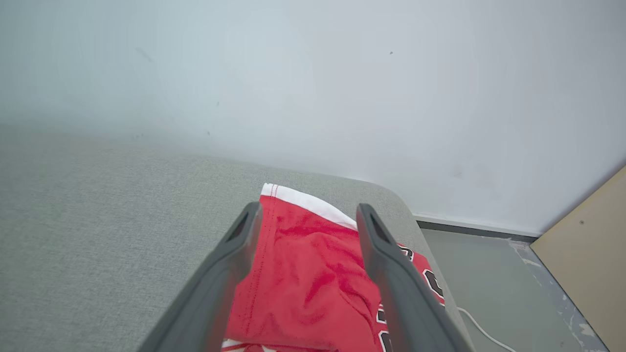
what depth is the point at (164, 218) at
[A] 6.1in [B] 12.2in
B

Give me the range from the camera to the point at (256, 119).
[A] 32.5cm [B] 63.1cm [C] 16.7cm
B

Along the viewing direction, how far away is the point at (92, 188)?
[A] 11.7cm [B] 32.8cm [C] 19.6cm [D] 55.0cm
B

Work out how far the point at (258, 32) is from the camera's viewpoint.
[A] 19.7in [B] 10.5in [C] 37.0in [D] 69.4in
A

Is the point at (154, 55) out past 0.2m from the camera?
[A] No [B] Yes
B

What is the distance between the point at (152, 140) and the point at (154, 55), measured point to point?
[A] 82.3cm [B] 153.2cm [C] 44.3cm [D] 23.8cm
D

